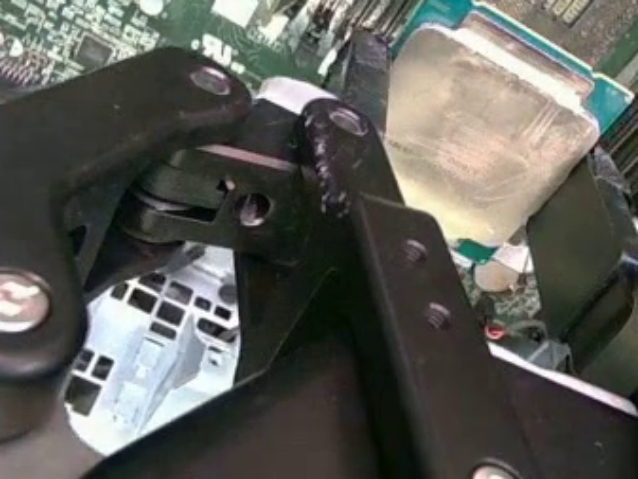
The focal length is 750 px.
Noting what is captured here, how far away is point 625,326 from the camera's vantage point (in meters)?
0.109

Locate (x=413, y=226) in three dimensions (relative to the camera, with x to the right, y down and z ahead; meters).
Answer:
(0.011, -0.002, 0.090)

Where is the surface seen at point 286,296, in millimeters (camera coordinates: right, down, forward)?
(-4, 7, 102)

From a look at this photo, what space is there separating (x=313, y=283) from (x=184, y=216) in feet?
0.071

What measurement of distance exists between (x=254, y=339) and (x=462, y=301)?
1.35 inches

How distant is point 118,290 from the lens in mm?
338

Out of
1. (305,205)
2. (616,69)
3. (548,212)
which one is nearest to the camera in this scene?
(305,205)

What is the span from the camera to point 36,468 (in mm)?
65

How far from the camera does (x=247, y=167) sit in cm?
10.4

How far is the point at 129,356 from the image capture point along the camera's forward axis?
1.045ft

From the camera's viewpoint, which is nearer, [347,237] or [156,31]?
[347,237]

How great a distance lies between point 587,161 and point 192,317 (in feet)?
0.784

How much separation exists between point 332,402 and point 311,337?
2.1cm

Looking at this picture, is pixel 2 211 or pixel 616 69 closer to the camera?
pixel 2 211

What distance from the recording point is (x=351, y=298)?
83 millimetres

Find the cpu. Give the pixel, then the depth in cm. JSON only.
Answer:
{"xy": [485, 127], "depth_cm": 14.0}

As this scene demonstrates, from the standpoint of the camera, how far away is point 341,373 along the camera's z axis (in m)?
0.076

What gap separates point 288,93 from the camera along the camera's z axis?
123 millimetres
